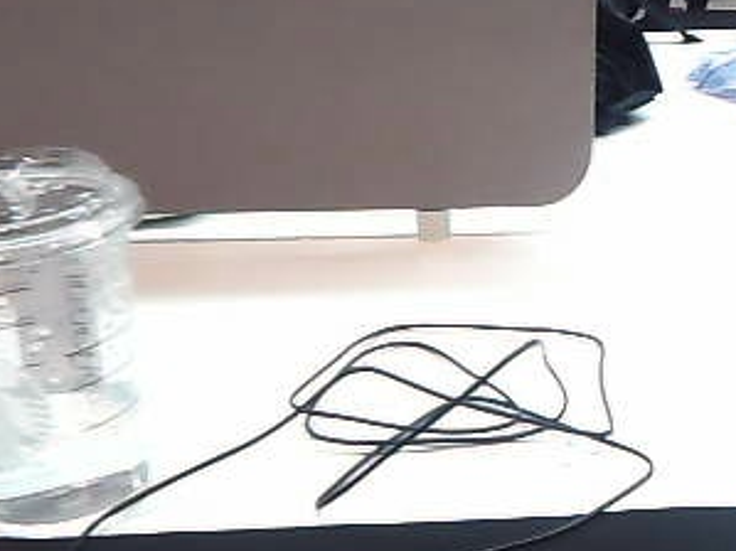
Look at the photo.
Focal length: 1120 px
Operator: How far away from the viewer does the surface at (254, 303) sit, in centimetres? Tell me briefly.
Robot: Roughly 64.8 centimeters.
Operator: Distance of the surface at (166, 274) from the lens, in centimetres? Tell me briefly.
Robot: Close to 70.5 centimeters.
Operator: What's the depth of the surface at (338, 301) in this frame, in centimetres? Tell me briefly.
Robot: Estimated at 64.4 centimeters.
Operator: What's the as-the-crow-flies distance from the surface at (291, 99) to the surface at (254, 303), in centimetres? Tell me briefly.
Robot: They're about 13.3 centimeters apart.
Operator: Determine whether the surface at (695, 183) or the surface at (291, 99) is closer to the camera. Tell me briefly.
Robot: Should be the surface at (291, 99).
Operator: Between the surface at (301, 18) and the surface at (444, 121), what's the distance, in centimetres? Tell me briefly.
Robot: Best guess: 10.1 centimeters.
